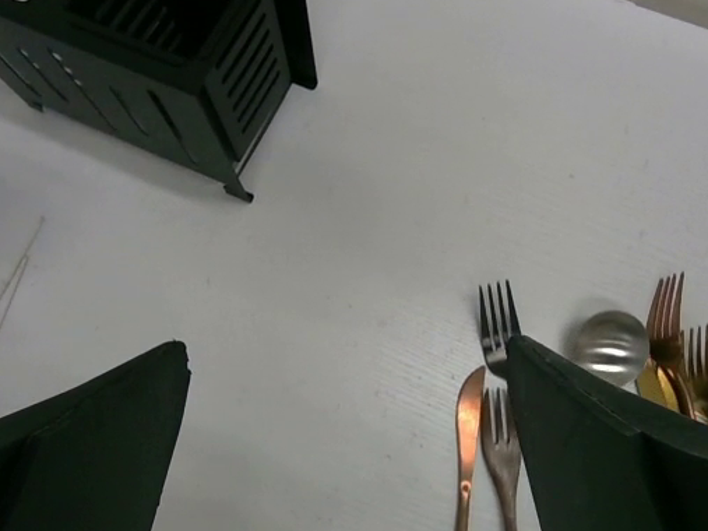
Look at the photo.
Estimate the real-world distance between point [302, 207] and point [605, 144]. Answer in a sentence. Taking depth into account, point [302, 207] and point [605, 144] are 223 mm apart.
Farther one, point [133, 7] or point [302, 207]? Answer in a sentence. In this photo, of point [133, 7] and point [302, 207], the more distant one is point [302, 207].
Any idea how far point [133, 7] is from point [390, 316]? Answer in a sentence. Point [390, 316] lies at a distance from point [133, 7] of about 241 mm.
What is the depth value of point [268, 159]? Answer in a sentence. In this image, the depth of point [268, 159] is roughly 399 mm.
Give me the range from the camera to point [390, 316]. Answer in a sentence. Relative to the camera, point [390, 316] sits at a depth of 363 mm.
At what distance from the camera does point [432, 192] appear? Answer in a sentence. The camera is separated from point [432, 192] by 388 mm.
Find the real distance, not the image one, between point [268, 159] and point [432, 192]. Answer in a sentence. As the crow flies, point [268, 159] to point [432, 192] is 119 mm.
